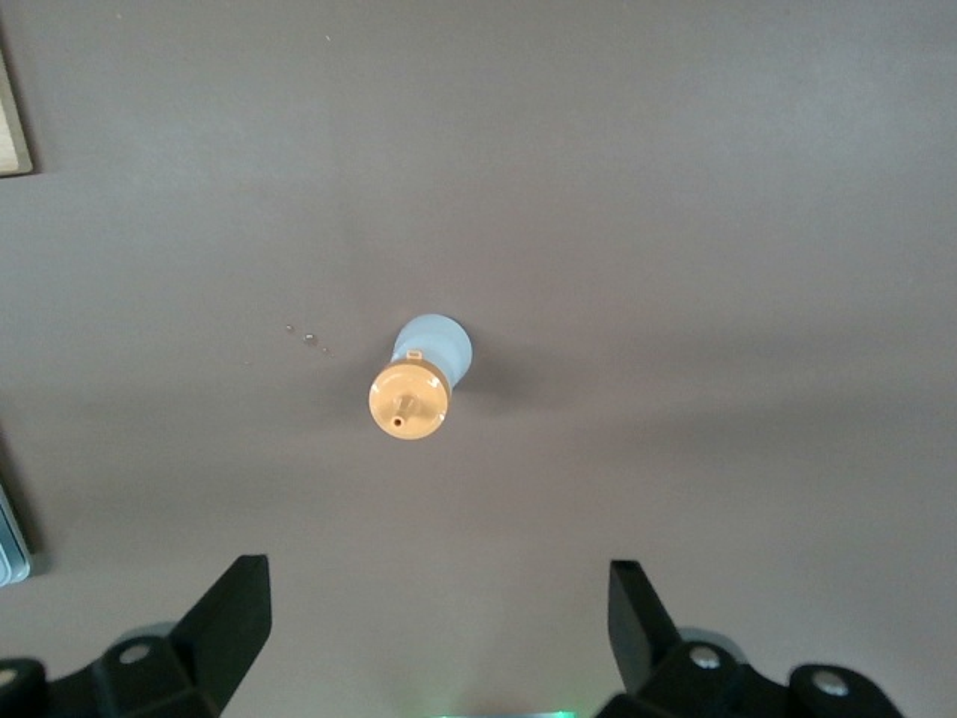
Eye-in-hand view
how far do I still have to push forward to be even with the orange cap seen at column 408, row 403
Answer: Approximately 22.4 cm.
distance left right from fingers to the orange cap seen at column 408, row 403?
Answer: Left: 3.6 cm.
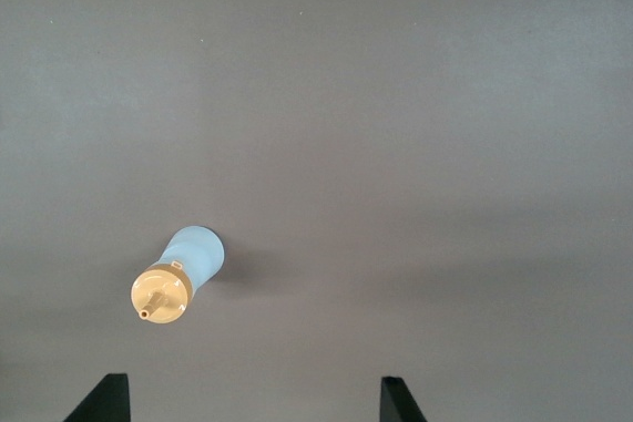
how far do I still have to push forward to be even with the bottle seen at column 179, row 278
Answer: Approximately 23.2 cm.
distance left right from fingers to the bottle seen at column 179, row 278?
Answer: Left: 8.6 cm.
